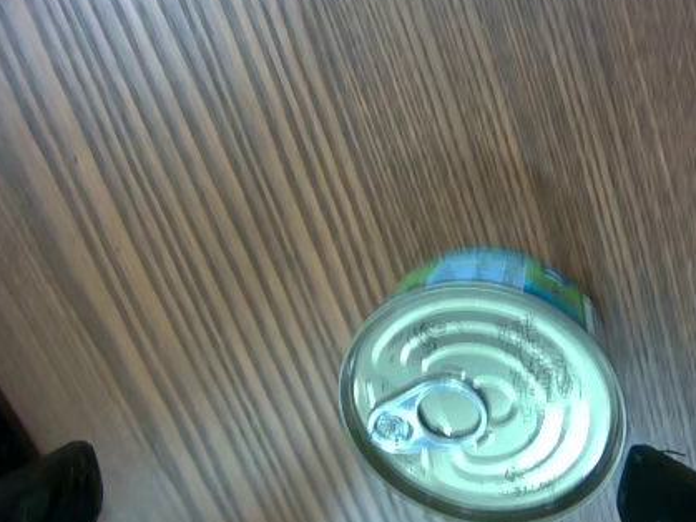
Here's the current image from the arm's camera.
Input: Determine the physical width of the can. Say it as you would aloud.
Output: seven centimetres
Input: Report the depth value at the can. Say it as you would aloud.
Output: fourteen centimetres
